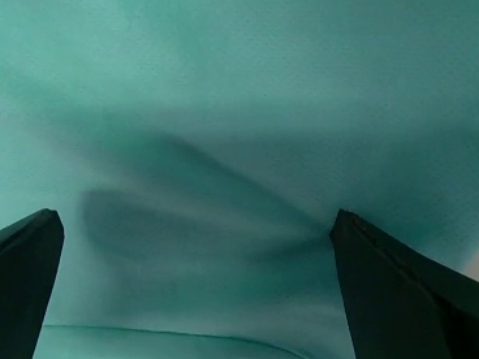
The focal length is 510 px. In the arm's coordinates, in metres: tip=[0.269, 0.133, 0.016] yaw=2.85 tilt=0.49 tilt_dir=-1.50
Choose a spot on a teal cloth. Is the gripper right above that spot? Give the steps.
Teal cloth: pixel (199, 50)
Spot straight below the gripper: (202, 212)
Gap right in the image ≈ 0.000 m
Gap up in the image ≈ 0.050 m
Image right, in the arm's axes = (cos(yaw), sin(yaw)) = (cos(2.85), sin(2.85)) = (-0.958, 0.287)
Image up, in the arm's axes = (-sin(yaw), cos(yaw)) = (-0.287, -0.958)
Move = gap right * image right + gap up * image up = 0.000 * (-0.958, 0.287) + 0.050 * (-0.287, -0.958) = (-0.014, -0.048) m
New position = tip + move = (0.269, 0.133) + (-0.014, -0.048) = (0.255, 0.085) m
Distance to move = sqrt((-0.014)^2 + (-0.048)^2) = 0.050 m
Lined up (within 0.02 m)? 0.050 >= 0.02, so no
